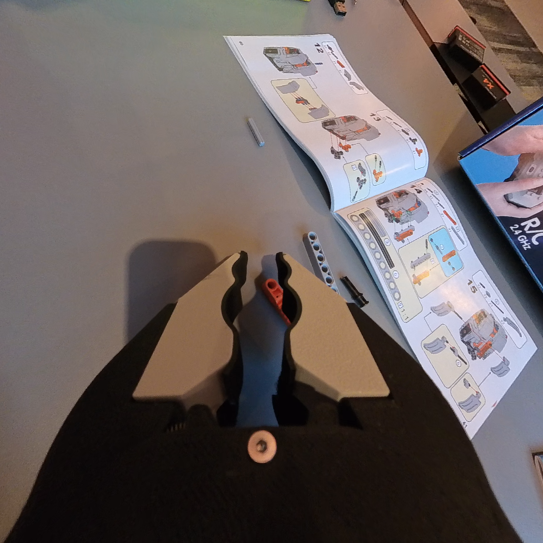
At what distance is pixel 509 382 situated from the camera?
199mm

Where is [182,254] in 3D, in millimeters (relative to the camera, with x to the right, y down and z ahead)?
(-53, -10, 144)

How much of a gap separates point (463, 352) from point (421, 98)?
0.932 ft

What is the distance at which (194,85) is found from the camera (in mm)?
187

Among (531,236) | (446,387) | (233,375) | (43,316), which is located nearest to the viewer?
(233,375)

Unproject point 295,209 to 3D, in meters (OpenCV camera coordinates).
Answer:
(0.017, -0.045, 0.183)

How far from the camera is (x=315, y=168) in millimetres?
203

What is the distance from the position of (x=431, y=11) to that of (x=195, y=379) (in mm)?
588

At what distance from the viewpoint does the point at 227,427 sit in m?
0.126

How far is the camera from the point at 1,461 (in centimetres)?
9.3

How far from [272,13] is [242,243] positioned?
25.3 centimetres

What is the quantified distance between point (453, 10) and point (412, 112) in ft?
1.028

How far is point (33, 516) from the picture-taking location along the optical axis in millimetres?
42

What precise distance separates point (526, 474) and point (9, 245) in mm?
351

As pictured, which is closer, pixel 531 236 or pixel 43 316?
pixel 43 316

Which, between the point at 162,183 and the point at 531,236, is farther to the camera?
the point at 531,236

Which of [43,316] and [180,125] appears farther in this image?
[180,125]

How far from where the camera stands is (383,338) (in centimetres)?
8.0

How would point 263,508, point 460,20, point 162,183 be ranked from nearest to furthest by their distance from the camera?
point 263,508
point 162,183
point 460,20

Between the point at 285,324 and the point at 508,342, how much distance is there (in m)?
0.201

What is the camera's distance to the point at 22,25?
155 mm

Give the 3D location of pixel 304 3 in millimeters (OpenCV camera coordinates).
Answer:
(35, -290, 273)

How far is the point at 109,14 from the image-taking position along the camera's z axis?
181mm
